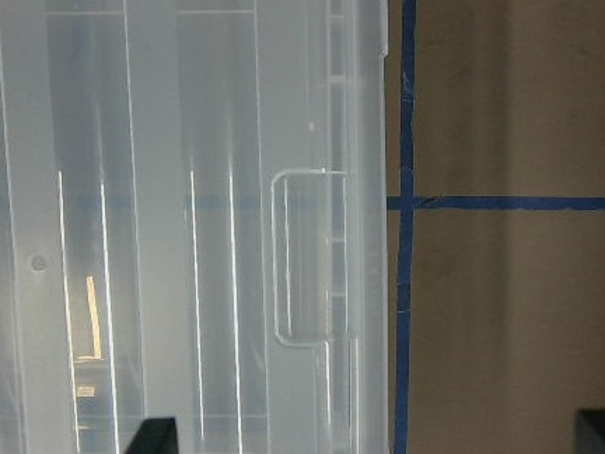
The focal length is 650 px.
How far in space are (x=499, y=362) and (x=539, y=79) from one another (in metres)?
0.217

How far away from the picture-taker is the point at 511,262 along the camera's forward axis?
0.492m

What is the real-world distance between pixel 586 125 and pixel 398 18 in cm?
16.0

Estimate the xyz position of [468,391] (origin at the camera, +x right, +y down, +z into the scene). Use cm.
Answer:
(12.9, 12.7, 50.8)

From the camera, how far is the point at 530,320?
1.635 feet

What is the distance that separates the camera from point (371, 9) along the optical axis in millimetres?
293

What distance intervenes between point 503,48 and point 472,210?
0.400 feet

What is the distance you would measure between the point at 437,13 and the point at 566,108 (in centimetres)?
11.9

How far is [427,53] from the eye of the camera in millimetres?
470

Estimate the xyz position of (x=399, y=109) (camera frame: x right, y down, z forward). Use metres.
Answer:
(0.072, -0.087, 0.477)

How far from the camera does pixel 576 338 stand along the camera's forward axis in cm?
49.9

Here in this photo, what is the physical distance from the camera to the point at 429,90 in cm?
47.4

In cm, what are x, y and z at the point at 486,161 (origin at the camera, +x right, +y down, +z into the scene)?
(13.8, -4.9, 48.1)

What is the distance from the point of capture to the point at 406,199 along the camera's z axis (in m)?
0.486

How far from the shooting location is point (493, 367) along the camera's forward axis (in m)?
0.505

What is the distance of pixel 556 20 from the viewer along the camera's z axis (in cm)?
46.4

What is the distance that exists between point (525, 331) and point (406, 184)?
0.481 feet

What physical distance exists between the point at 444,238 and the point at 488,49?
144 millimetres
